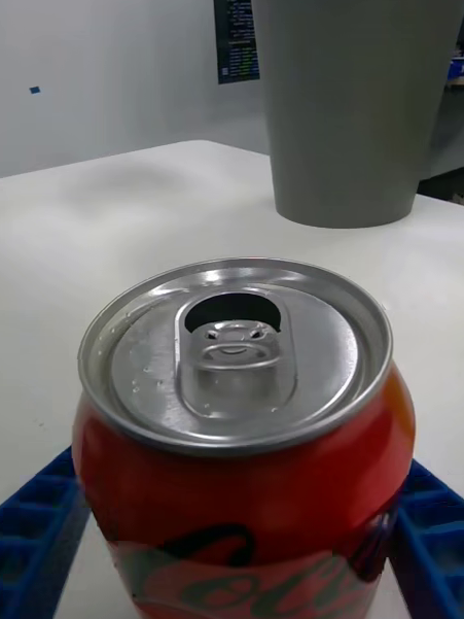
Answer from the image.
* **excess range of the spot at pixel [434, 191] relative to the spot at pixel [405, 208]:** 7ft
* **excess range of the spot at pixel [172, 29] relative to the spot at pixel [16, 267]:** 4ft
* **the spot at pixel [27, 11] depth estimate:** 4ft
